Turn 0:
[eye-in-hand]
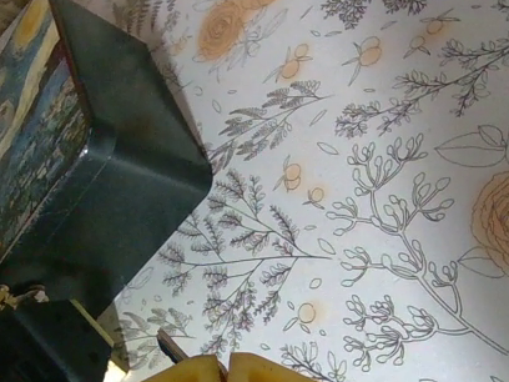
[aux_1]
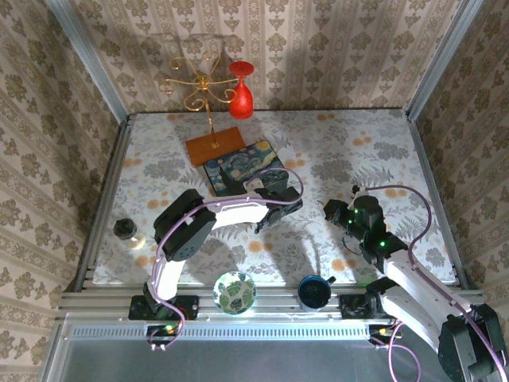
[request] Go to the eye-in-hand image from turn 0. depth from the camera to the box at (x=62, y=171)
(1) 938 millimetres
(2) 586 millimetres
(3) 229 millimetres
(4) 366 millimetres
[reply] (3)
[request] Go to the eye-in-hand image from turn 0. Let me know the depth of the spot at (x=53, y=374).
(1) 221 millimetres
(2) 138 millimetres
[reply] (1)
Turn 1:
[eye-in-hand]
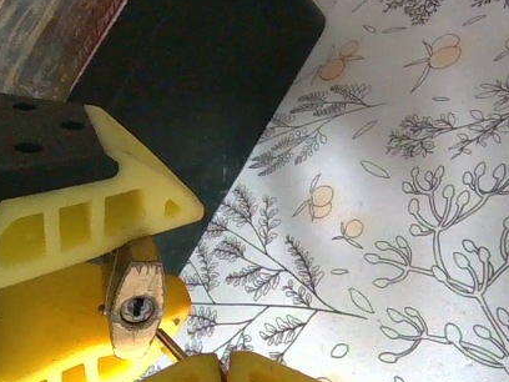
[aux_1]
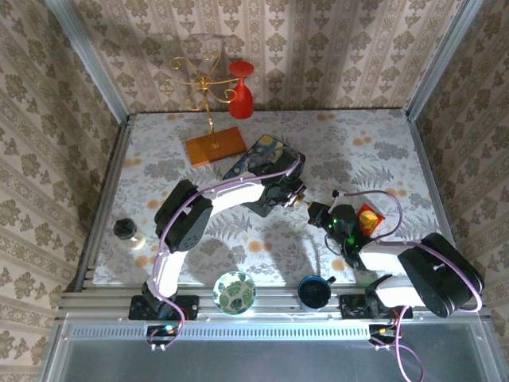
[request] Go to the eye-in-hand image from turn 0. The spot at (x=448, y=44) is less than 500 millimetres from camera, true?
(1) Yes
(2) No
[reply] (1)
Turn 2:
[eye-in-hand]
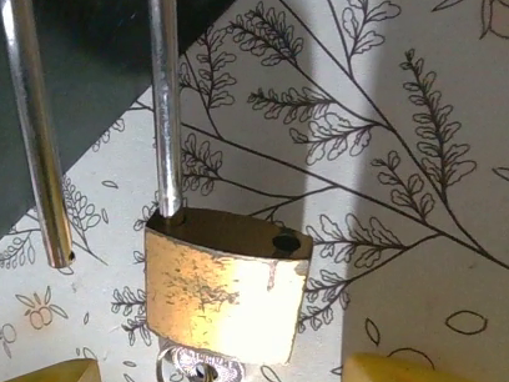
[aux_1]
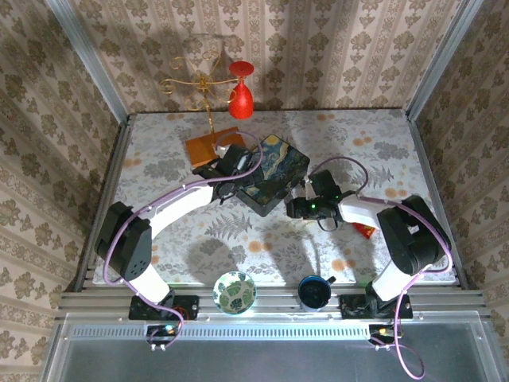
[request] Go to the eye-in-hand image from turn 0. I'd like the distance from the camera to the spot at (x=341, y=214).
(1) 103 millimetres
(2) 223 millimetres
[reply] (2)
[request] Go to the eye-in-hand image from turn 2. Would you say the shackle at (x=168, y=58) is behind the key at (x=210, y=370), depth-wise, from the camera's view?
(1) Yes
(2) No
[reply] (2)
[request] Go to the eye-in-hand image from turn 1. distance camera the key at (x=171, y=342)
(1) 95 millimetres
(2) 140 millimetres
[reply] (2)
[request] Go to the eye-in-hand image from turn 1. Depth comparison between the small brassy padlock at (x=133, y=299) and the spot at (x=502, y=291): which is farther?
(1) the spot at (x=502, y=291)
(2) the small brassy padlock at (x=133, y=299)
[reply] (1)
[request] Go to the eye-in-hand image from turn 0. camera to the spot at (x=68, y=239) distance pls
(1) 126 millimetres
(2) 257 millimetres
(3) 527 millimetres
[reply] (2)
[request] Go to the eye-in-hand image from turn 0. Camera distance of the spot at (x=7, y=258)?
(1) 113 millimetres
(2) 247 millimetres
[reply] (2)
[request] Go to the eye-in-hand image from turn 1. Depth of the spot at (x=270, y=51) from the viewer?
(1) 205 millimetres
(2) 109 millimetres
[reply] (1)
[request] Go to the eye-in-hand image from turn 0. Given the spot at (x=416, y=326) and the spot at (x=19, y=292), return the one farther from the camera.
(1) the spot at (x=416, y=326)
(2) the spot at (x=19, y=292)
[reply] (2)
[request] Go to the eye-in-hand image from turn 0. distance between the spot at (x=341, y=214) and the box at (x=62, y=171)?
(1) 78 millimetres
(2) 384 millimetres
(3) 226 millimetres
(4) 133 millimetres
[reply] (4)
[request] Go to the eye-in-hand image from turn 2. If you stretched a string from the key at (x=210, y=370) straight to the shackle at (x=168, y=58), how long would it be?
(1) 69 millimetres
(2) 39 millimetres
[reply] (1)
